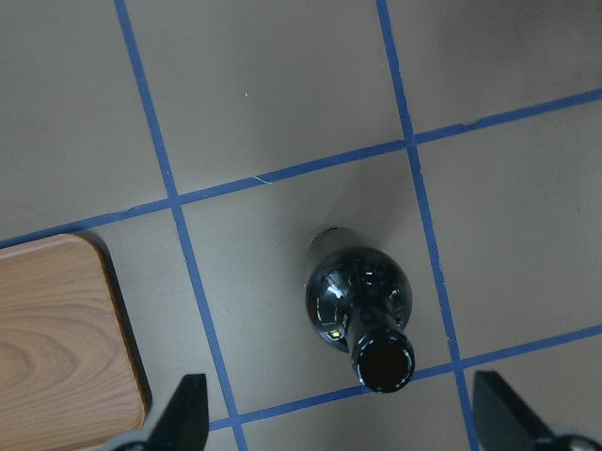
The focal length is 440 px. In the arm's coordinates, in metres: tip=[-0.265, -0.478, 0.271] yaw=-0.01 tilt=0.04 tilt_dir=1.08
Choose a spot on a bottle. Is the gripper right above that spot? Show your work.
Bottle: at (358, 295)
Spot straight below the gripper: (320, 300)
Gap right in the picture: about 0.024 m
Gap up in the picture: about 0.006 m
Picture right, in the arm's axes = (cos(yaw), sin(yaw)) = (cos(-0.01), sin(-0.01)) = (1.000, -0.010)
Picture up, in the arm's axes = (-sin(yaw), cos(yaw)) = (0.010, 1.000)
Move = gap right * picture right + gap up * picture up = 0.024 * (1.000, -0.010) + 0.006 * (0.010, 1.000) = (0.024, 0.006) m
Target = tip + move = (-0.265, -0.478) + (0.024, 0.006) = (-0.241, -0.472) m
Length of the move = sqrt(0.024^2 + 0.006^2) = 0.025 m
Lined up (within 0.02 m)? 0.025 >= 0.02, so no
